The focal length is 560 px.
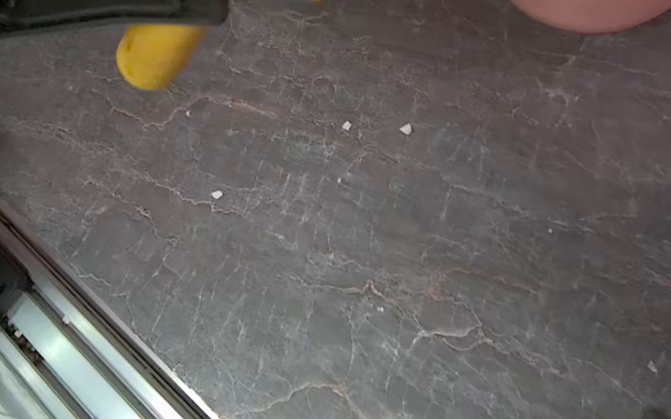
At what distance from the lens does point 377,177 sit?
0.423 m

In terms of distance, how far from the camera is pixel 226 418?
0.404 metres

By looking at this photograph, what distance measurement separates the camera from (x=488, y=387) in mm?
363

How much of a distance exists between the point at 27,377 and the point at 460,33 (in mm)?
417

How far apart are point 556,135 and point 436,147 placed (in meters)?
0.087

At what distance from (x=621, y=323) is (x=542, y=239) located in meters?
0.067

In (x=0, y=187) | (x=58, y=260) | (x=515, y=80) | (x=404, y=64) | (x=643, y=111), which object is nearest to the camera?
(x=643, y=111)

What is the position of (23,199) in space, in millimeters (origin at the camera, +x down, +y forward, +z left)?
(-11, 506, 270)

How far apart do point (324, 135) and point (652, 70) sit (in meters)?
0.251

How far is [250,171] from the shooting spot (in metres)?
0.454

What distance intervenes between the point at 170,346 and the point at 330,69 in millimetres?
234

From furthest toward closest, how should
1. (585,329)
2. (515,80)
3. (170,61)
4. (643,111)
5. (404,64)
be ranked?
(404,64), (515,80), (643,111), (585,329), (170,61)

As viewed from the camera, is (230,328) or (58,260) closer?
(230,328)

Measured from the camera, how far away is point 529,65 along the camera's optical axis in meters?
0.416

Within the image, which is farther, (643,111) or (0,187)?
(0,187)

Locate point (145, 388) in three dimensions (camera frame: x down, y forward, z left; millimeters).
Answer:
(115, 425, 134)

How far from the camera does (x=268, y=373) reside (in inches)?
15.88

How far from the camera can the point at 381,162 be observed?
1.397 ft

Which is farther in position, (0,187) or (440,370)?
(0,187)

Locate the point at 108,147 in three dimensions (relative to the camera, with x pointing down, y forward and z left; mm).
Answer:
(-54, 500, 197)

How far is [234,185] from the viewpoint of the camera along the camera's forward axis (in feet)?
1.491

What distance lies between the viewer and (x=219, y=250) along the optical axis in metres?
0.440

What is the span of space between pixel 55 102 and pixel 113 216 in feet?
0.451
